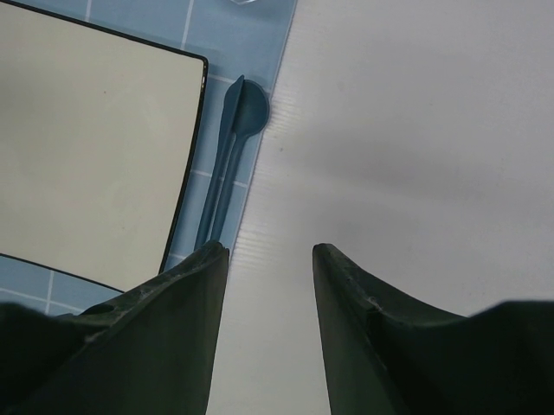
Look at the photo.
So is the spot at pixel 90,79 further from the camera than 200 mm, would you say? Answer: Yes
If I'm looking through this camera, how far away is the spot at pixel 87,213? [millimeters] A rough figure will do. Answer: 304 mm
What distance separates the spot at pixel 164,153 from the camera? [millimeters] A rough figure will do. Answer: 288 mm
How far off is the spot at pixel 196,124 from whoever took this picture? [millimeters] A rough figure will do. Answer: 277 mm
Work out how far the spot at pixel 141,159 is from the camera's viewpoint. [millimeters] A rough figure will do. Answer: 292 mm
